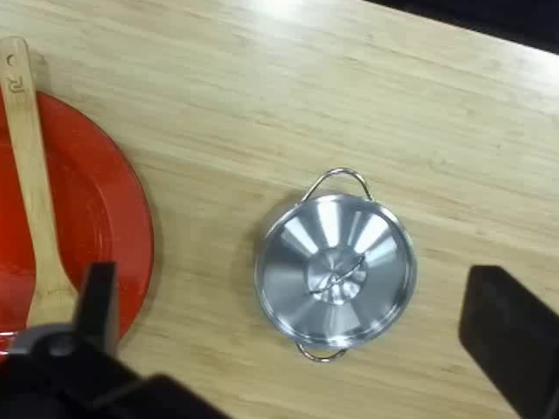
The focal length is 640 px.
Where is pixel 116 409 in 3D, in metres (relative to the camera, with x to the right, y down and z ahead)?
(-0.023, 0.029, 0.089)

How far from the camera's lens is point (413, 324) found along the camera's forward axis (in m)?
0.58

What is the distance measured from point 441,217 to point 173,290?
0.23m

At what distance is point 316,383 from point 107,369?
0.49 m

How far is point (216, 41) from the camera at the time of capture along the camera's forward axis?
492 millimetres

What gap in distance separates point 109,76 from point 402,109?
23.3 centimetres

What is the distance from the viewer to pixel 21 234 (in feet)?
1.64

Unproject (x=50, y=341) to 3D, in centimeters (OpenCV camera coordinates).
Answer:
(-4.1, 2.4, 11.0)

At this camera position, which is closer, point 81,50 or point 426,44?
point 81,50

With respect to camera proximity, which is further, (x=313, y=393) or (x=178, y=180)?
(x=313, y=393)

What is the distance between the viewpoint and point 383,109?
0.53m

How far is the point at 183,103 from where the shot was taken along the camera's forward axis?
0.50 meters

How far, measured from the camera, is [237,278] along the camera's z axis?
0.54 meters

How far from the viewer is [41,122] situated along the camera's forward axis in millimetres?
467

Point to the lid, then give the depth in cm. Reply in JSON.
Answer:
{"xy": [296, 297], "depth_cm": 49.3}

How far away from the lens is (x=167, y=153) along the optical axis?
506 mm

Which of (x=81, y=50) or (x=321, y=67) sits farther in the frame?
(x=321, y=67)

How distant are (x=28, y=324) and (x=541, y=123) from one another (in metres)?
0.44

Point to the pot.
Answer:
[323,356]
